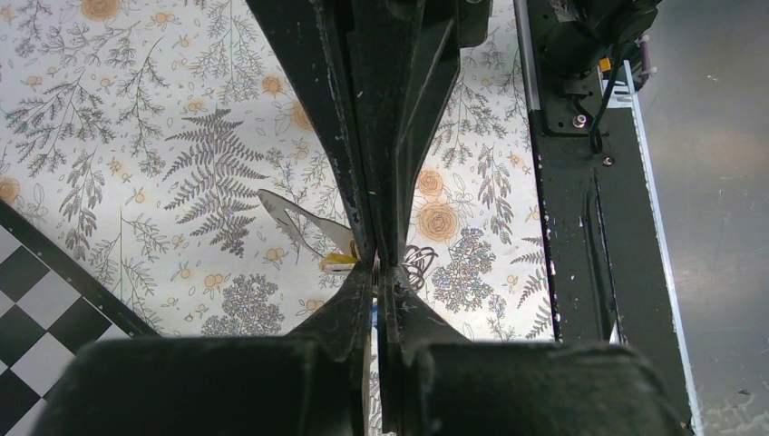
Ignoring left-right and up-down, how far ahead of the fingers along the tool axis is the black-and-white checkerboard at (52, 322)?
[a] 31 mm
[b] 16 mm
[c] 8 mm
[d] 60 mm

[d] 60 mm

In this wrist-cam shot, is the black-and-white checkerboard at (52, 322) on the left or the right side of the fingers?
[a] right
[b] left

[b] left

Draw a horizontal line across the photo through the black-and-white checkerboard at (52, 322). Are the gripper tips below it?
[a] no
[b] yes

[a] no

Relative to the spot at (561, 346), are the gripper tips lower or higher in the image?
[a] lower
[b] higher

[b] higher

